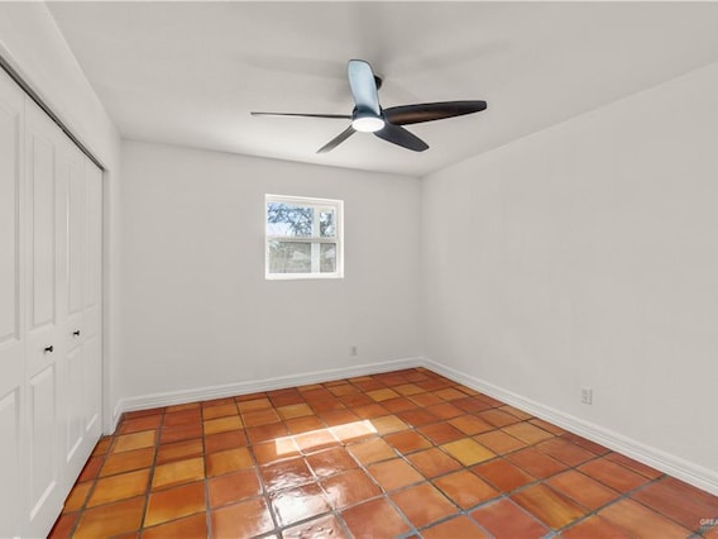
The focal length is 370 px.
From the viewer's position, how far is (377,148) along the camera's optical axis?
3510mm

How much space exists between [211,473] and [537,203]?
10.4 ft

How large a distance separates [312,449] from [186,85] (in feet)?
8.47

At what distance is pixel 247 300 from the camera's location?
3758mm

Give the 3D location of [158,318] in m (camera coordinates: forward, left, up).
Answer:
(3.43, 1.85, -0.45)

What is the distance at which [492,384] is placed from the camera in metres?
3.58

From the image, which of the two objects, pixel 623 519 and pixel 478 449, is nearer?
pixel 623 519

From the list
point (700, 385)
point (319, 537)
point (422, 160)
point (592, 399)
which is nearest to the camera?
point (319, 537)

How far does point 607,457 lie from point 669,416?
1.56 ft

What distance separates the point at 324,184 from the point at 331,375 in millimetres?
2151

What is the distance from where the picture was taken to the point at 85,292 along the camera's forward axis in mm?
2393

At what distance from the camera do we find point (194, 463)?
8.03 ft

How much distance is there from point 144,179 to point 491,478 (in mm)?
3646

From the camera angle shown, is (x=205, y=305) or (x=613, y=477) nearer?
(x=613, y=477)

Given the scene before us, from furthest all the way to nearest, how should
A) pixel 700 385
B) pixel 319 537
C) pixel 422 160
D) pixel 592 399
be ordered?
pixel 422 160 > pixel 592 399 > pixel 700 385 > pixel 319 537

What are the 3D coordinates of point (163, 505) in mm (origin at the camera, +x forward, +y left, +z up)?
(2022, 1064, -1286)

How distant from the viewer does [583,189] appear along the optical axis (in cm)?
273

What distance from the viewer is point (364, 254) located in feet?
14.3

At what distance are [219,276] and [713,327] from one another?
12.4ft

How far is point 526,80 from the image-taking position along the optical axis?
7.41 feet

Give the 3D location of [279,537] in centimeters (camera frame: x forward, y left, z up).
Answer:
(177, 38, -129)

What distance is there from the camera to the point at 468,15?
1.69 meters

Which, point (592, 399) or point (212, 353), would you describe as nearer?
point (592, 399)
